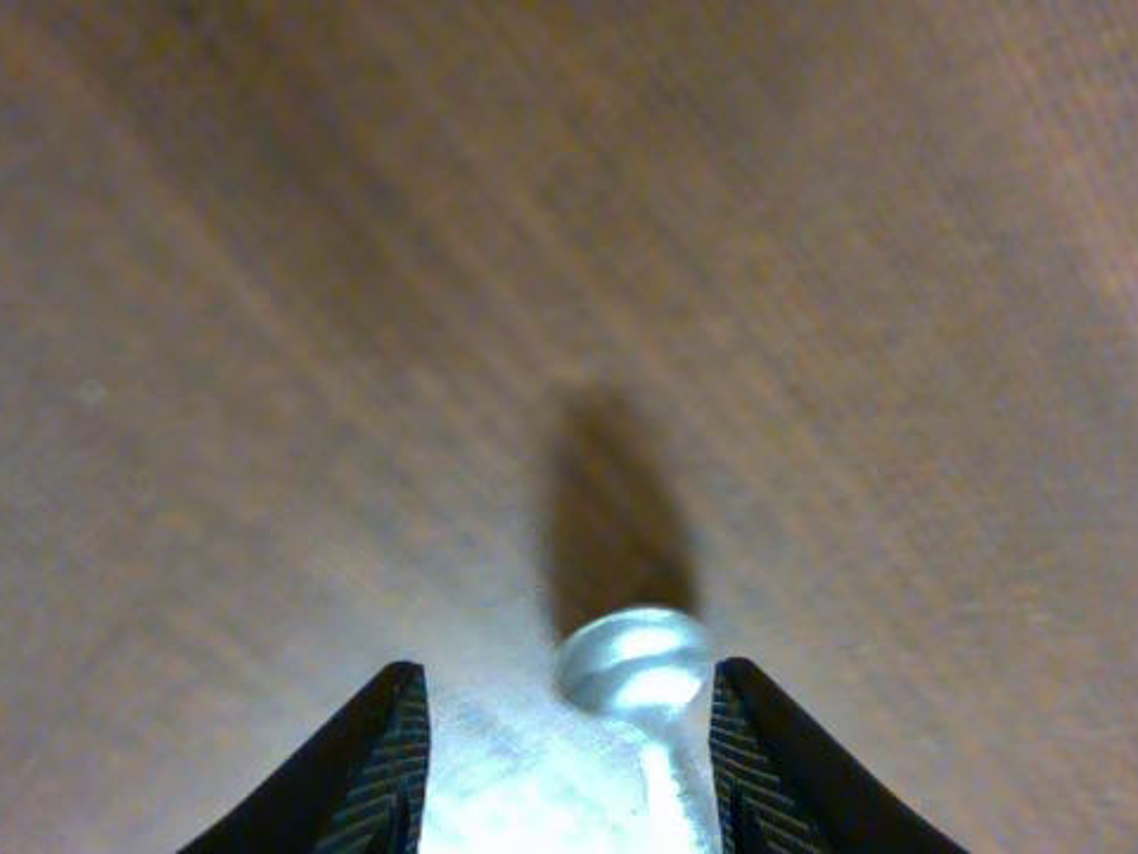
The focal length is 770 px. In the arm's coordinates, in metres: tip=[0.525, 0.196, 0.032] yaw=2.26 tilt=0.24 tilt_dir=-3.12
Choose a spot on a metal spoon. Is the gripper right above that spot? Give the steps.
Metal spoon: pixel (634, 660)
Where the gripper would land: (536, 560)
Offset right in the image: about 0.018 m
Offset up in the image: about -0.020 m
Image right, in the arm's axes = (cos(yaw), sin(yaw)) = (cos(2.26), sin(2.26)) = (-0.636, 0.772)
Image up, in the arm's axes = (-sin(yaw), cos(yaw)) = (-0.772, -0.636)
Move = offset right * image right + offset up * image up = 0.018 * (-0.636, 0.772) + (-0.020) * (-0.772, -0.636) = (0.004, 0.027) m
Target = tip + move = (0.525, 0.196) + (0.004, 0.027) = (0.529, 0.223) m
Distance to move = sqrt(0.004^2 + 0.027^2) = 0.027 m
Lined up (within 0.02 m)? 0.027 >= 0.02, so no
